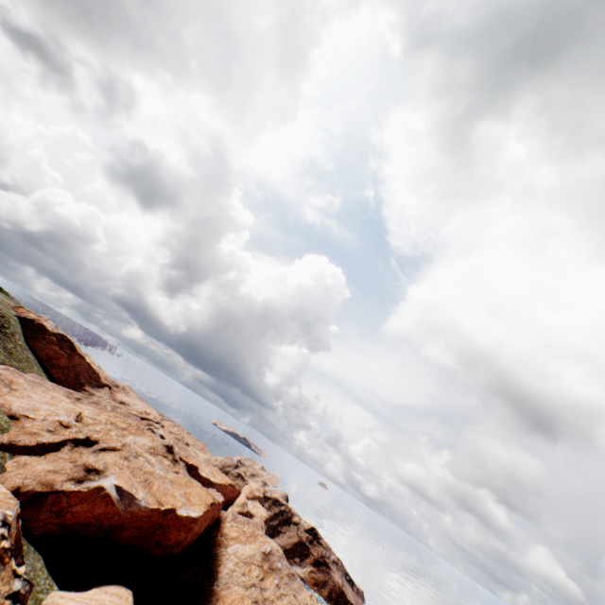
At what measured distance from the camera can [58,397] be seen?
49.0m

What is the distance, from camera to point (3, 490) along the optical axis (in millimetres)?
20875

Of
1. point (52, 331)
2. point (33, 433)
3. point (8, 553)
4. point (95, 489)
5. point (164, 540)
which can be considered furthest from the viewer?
point (52, 331)

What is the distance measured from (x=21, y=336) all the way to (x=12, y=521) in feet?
178

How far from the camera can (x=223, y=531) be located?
57.5 m

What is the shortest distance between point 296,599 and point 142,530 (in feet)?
87.8

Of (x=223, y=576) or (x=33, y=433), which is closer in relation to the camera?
(x=33, y=433)

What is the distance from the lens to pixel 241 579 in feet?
151

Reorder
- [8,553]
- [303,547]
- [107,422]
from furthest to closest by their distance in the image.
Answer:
1. [303,547]
2. [107,422]
3. [8,553]

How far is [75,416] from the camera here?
47594mm

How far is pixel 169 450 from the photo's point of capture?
197ft

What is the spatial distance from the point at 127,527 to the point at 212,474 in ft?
139

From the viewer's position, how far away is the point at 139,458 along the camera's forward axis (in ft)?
153

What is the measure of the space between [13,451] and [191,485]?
24.4 meters

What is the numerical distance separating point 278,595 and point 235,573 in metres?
7.23

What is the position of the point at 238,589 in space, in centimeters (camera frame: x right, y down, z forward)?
(-914, 4111, 4334)

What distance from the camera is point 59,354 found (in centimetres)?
6619

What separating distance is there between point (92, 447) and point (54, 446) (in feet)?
18.0

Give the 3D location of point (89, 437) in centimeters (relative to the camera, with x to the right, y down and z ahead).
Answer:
(-2944, 1861, 4178)

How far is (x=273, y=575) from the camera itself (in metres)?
49.7

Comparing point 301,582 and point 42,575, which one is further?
point 301,582

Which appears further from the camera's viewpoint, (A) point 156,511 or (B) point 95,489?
(A) point 156,511

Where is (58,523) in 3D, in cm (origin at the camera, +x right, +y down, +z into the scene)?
(-2381, 2150, 2947)
